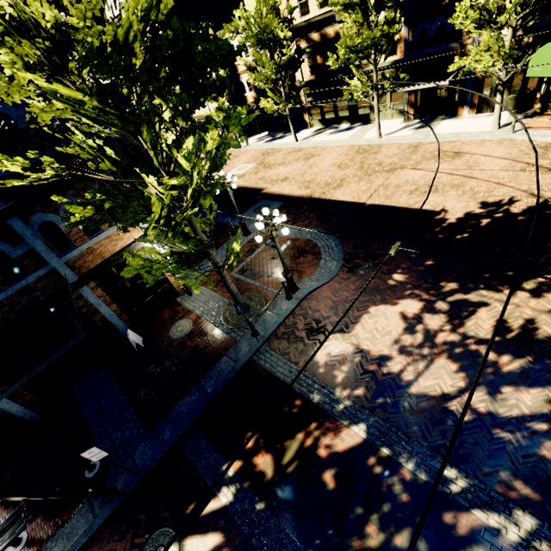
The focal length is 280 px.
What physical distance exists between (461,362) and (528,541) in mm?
3436

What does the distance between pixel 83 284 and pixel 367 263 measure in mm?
10575

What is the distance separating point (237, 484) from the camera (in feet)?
21.9

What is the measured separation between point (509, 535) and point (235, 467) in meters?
5.58

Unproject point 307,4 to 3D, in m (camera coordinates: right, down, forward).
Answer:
(2.50, -20.98, 21.34)

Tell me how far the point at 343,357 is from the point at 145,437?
636 cm

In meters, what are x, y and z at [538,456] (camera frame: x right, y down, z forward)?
(5.27, 3.63, 5.52)

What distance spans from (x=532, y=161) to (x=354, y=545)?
16.9 m

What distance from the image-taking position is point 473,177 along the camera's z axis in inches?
530

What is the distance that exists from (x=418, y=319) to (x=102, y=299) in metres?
11.2

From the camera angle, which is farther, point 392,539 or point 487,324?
point 487,324

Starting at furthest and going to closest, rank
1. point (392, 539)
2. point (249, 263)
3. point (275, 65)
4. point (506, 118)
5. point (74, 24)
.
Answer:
1. point (275, 65)
2. point (506, 118)
3. point (249, 263)
4. point (392, 539)
5. point (74, 24)

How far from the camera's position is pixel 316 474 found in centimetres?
637

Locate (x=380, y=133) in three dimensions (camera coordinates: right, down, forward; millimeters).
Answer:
(7758, -10418, 20266)

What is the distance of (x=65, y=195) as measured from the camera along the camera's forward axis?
28.9 feet

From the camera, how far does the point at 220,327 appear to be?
10609mm

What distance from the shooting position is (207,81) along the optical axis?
5.53m

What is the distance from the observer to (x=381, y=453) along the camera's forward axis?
6.31m

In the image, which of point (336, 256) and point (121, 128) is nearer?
point (121, 128)

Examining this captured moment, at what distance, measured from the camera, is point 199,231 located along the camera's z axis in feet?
28.4

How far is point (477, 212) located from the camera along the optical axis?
11523 millimetres

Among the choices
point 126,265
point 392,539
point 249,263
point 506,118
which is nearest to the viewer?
point 392,539

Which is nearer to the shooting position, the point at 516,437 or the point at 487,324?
the point at 516,437
